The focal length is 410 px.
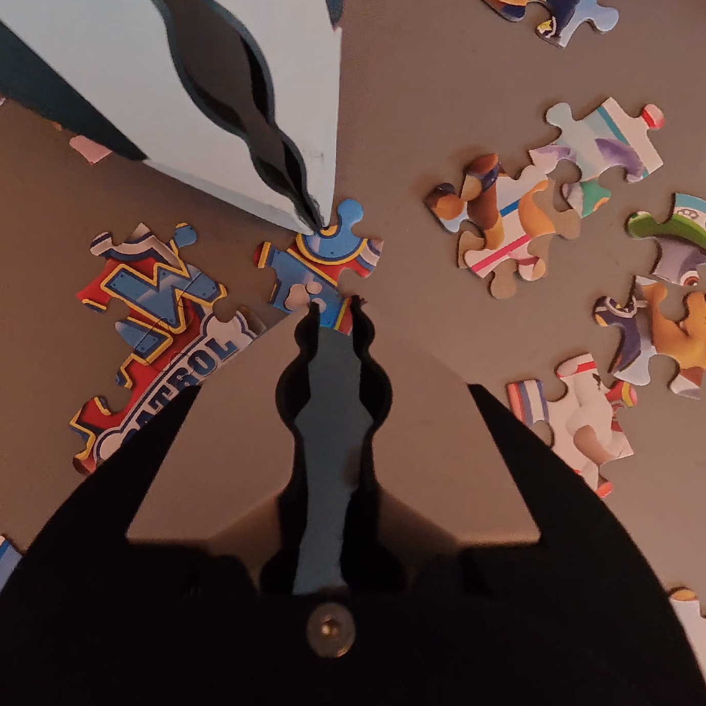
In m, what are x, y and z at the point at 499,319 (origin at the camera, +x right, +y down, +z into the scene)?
(0.055, -0.013, 0.157)

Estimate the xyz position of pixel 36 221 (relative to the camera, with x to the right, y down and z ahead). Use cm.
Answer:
(-12.5, -5.2, 15.6)

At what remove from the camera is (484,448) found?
81mm

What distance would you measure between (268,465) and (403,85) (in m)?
0.157

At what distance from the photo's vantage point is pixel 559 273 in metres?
0.158

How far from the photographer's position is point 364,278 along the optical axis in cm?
15.7

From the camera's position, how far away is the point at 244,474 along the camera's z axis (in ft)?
0.239

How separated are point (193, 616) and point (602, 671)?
48mm

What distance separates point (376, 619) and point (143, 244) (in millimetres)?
154

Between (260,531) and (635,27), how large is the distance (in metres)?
0.223

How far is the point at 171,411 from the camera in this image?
85 mm

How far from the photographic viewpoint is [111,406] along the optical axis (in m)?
0.152

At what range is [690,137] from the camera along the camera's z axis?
16.2 centimetres

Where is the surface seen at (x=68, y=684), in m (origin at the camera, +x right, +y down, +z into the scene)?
(-0.031, 0.036, 0.044)

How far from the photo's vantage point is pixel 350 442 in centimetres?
15.3

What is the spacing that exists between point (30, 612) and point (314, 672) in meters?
0.039

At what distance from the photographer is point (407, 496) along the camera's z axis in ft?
0.232
